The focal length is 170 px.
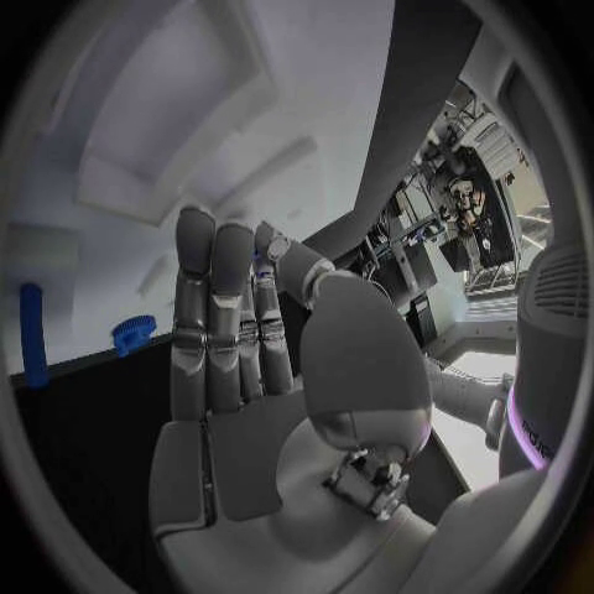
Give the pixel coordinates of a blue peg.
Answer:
[32,350]

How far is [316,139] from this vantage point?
0.087m

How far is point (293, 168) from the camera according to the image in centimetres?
10.4

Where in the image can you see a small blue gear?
[133, 332]

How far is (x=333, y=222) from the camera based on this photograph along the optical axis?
251mm

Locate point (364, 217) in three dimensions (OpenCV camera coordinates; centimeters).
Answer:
(14.4, -12.6, 29.9)

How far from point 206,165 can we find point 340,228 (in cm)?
27.2

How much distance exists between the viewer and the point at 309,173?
11.6 centimetres

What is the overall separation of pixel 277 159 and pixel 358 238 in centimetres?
43.4

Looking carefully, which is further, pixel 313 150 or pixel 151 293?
pixel 151 293

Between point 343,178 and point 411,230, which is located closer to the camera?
point 343,178

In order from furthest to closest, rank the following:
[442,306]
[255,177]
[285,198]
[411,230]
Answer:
[442,306] > [411,230] > [285,198] > [255,177]

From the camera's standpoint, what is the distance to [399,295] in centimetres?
108.3

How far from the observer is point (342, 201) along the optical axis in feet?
0.626

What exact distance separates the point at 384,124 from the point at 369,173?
67mm

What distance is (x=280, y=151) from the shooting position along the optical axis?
0.278 feet

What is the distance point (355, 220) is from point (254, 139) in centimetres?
27.7

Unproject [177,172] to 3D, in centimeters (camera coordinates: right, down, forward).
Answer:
(-5.6, -4.9, 6.1)

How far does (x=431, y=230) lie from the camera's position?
106.4 cm
